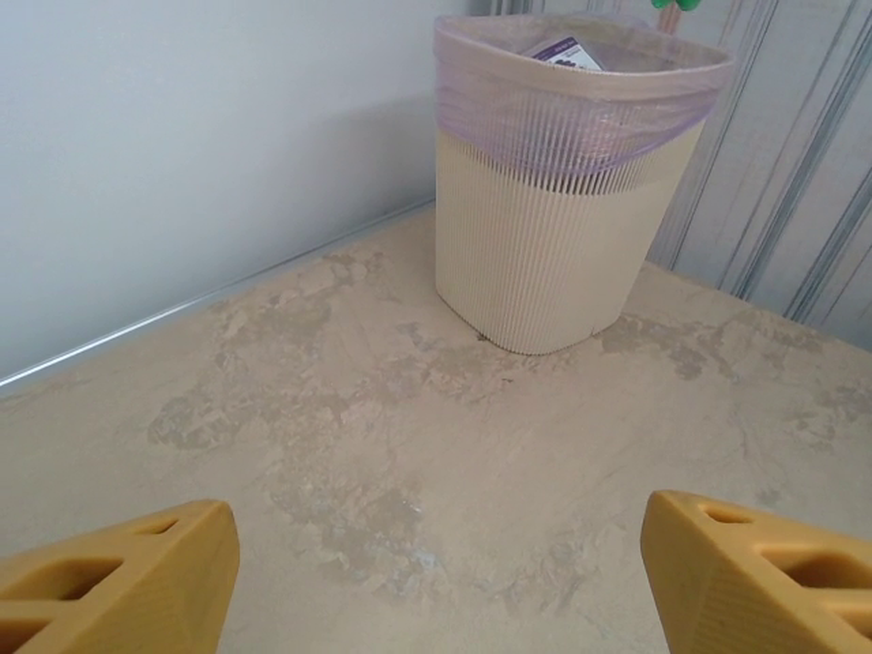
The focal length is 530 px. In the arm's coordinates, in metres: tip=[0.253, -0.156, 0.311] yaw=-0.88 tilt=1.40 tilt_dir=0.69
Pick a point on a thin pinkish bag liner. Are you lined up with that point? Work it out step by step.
Thin pinkish bag liner: pixel (571, 102)
Spot straight below the gripper: below the picture
Gap right in the picture: about 0.104 m
Gap up in the picture: about 0.375 m
Picture right, in the arm's axes = (cos(yaw), sin(yaw)) = (cos(-0.88), sin(-0.88)) = (0.637, -0.771)
Picture up, in the arm's axes = (-sin(yaw), cos(yaw)) = (0.771, 0.637)
Move = gap right * picture right + gap up * picture up = 0.104 * (0.637, -0.771) + 0.375 * (0.771, 0.637) = (0.355, 0.159) m
New position = tip + move = (0.253, -0.156) + (0.355, 0.159) = (0.608, 0.003) m
Distance to move = sqrt(0.355^2 + 0.159^2) = 0.389 m
Lined up (within 0.02 m)? 0.389 >= 0.02, so no
